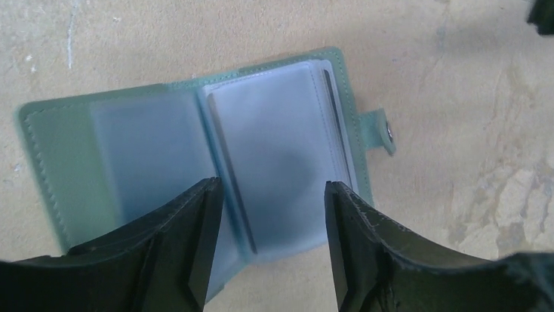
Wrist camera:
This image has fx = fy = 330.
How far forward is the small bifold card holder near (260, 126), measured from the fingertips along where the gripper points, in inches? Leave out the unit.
1.2
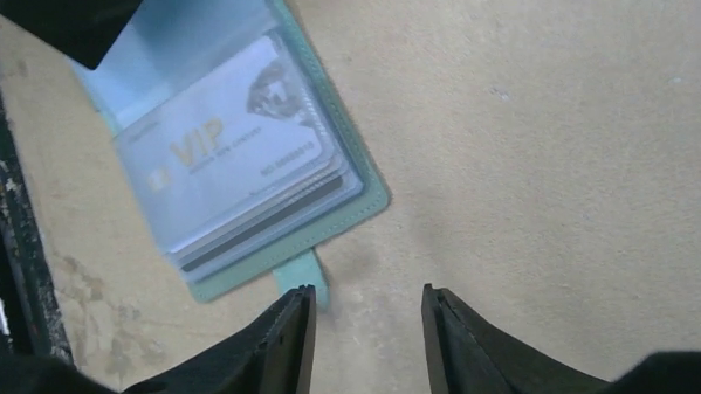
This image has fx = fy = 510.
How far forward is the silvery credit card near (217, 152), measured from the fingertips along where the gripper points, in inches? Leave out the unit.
3.1
